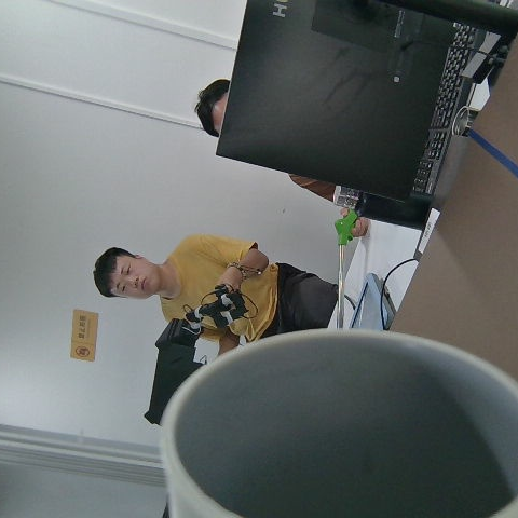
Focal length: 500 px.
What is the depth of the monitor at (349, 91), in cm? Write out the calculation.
Real span: about 31.3 cm
Opposite edges: (235, 63), (433, 112)
Apparent span = sqrt((433 - 235)^2 + (112 - 63)^2) = 204 px
Distance = focal length * real span / apparent span = 500 * 31.3 / 204 = 76.7 cm
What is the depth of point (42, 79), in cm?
244.7
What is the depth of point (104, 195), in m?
2.745
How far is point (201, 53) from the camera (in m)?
2.423
